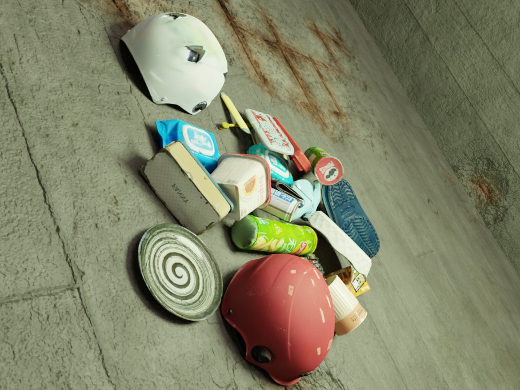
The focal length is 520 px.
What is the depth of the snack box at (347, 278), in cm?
129.5
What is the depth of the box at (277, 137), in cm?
132.3
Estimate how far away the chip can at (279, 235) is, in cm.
111.7
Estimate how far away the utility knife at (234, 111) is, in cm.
131.6
